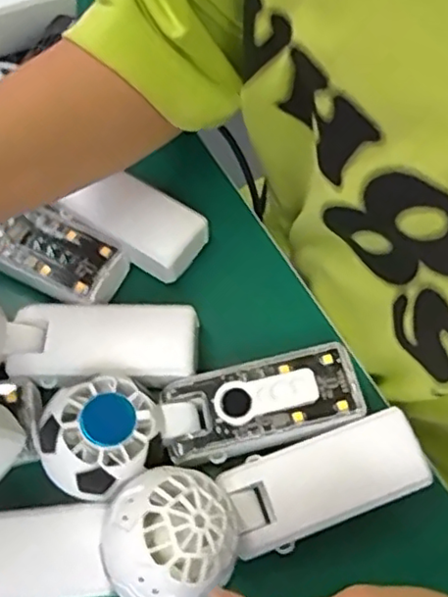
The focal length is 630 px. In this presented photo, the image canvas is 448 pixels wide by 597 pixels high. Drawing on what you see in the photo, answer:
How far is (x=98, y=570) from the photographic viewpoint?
321 millimetres

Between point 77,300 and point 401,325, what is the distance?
191 millimetres

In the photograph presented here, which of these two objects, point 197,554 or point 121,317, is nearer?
point 197,554

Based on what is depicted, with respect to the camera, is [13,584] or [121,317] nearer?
[13,584]

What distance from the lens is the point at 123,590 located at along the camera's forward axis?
0.293 metres

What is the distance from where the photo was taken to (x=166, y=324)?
36.7 centimetres

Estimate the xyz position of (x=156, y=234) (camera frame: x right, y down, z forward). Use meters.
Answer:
(-0.042, -0.040, 0.388)

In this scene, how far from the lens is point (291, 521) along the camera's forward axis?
1.066 ft

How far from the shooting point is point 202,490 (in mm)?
299

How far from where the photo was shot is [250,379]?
359 millimetres

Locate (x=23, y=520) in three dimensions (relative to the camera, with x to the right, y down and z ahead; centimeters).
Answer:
(-10.2, 11.2, 33.2)

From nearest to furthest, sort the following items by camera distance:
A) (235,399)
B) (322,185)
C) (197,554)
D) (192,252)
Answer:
(197,554)
(322,185)
(235,399)
(192,252)

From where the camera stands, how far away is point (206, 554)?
0.284 m

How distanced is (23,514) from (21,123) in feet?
0.644

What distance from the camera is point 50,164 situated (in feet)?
1.008

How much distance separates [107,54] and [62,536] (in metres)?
0.249

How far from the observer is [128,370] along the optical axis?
36.1cm

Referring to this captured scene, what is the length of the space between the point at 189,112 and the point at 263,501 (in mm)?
221

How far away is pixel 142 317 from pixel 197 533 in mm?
131

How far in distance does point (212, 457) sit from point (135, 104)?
0.197 meters

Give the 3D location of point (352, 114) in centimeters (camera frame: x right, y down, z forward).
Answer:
(5.4, -7.7, 25.6)

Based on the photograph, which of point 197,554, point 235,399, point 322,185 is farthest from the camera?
point 235,399
